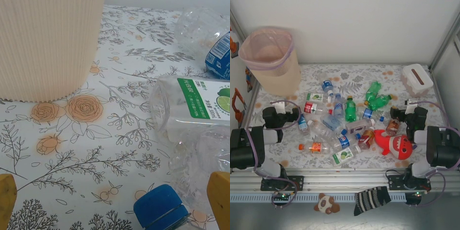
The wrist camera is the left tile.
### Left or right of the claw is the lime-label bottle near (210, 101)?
Right.

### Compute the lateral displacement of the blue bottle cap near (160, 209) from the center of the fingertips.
Right by 3 cm.

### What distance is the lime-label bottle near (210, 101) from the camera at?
18 cm.

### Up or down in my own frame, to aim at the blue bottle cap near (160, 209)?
Down.

